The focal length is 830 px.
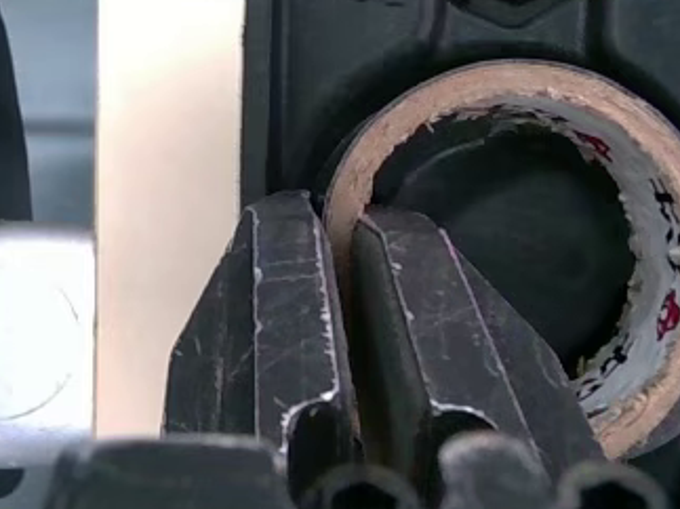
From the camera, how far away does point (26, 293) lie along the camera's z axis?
0.282 m

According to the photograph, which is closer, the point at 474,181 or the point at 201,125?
the point at 474,181

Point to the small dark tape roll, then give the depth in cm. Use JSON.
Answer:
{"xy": [537, 251], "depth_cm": 11.3}

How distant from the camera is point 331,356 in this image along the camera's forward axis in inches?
2.59

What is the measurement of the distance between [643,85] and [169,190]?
0.077 m

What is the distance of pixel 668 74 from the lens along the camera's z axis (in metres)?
0.102

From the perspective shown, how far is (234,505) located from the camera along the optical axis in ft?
0.162

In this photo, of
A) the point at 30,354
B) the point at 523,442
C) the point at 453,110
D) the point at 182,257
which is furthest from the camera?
the point at 30,354

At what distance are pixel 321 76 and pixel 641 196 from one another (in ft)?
0.139

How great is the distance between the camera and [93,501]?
0.048 metres

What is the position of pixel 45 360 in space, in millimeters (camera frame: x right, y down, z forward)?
(-101, 36, 282)

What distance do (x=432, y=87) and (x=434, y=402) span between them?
46 mm

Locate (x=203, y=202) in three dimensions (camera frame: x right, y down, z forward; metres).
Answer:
(-0.023, -0.009, 0.139)

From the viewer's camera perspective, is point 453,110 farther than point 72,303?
No

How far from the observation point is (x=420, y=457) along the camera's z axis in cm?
6.2

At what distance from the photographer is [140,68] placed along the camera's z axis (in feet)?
0.472

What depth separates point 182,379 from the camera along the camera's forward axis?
69mm

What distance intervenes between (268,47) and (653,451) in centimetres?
6.5
